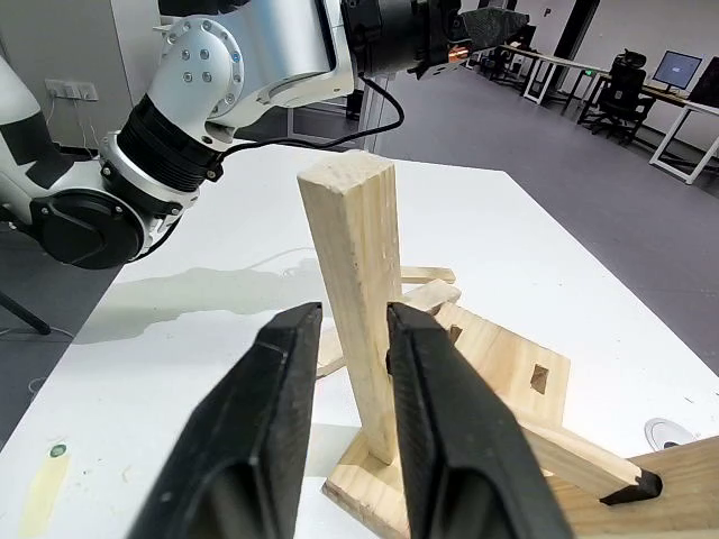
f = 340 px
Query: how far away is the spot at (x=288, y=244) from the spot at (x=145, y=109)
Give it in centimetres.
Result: The distance is about 25.2 cm.
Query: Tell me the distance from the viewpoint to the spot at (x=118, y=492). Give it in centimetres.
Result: It's roughly 21.9 cm from the lens.
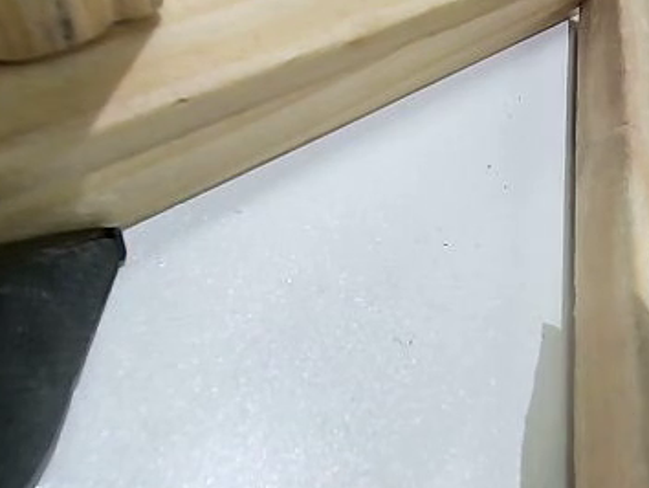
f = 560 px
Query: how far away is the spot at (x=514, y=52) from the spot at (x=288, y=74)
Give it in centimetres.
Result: The distance is about 8.7 cm.
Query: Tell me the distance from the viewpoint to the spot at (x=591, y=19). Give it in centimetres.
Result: It's roughly 15.0 cm from the lens.
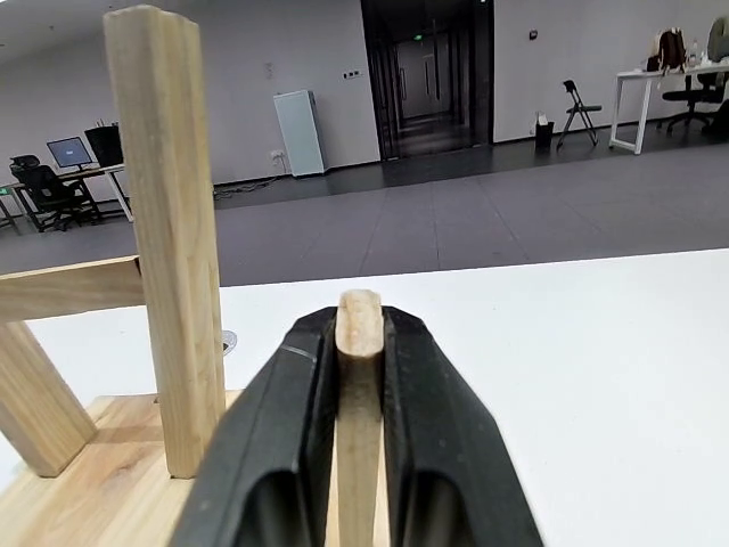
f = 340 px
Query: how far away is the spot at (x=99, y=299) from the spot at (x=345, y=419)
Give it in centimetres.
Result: The distance is about 15.0 cm.
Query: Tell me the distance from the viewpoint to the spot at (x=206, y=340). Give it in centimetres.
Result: It's roughly 15.5 cm from the lens.
